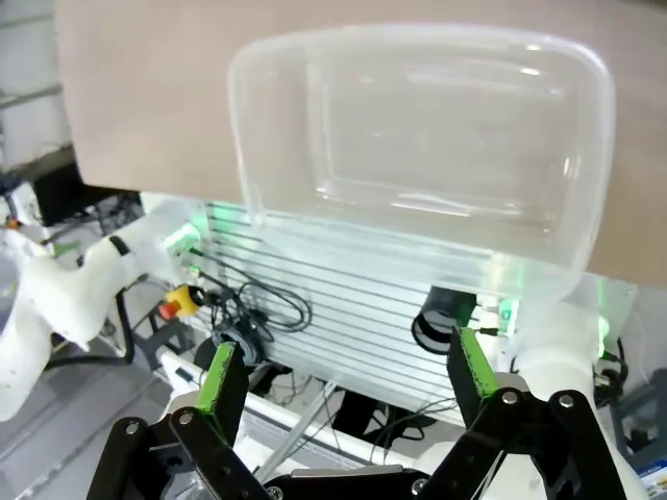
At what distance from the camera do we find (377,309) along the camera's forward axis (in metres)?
0.685

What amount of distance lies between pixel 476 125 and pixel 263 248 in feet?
1.703

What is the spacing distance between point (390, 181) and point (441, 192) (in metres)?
0.058

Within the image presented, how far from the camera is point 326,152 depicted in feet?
1.392

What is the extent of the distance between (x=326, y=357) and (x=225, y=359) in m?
0.715

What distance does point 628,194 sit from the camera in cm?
28.1

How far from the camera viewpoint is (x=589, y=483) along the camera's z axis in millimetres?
60

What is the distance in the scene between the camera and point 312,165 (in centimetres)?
44.1

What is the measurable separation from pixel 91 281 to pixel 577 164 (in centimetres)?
75.4

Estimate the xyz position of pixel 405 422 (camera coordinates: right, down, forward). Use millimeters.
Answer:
(160, 365, 775)

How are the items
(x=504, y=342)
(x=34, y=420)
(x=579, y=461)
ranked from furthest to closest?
(x=34, y=420) → (x=504, y=342) → (x=579, y=461)

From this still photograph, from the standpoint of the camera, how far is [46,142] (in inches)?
82.53

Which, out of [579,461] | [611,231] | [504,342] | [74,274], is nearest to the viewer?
[579,461]

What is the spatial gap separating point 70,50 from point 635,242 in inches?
39.43

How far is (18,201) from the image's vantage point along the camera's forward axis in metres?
1.461

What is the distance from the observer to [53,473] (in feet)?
8.009

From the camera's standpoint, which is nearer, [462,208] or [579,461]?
[579,461]

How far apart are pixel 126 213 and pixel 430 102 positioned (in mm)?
2270

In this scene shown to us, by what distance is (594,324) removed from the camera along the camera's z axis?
42.4 cm

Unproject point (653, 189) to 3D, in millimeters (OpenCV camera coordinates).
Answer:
(306, -65, 264)

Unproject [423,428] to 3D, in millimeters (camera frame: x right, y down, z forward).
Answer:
(198, 376, 760)

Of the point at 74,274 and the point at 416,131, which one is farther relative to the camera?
the point at 74,274

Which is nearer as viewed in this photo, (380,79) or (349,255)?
(380,79)
